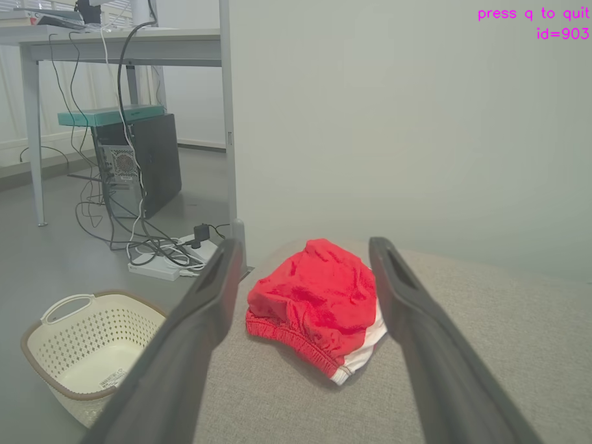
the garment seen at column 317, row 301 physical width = 152 millimetres
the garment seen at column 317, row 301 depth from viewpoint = 359 millimetres
